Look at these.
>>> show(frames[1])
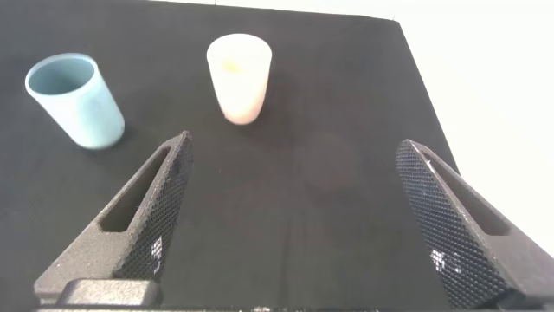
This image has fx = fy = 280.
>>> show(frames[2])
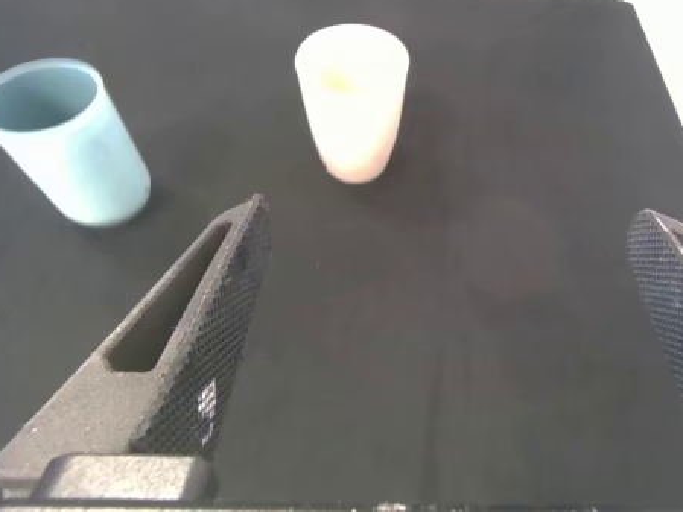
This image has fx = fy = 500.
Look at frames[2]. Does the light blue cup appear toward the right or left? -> left
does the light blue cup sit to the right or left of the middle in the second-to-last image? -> left
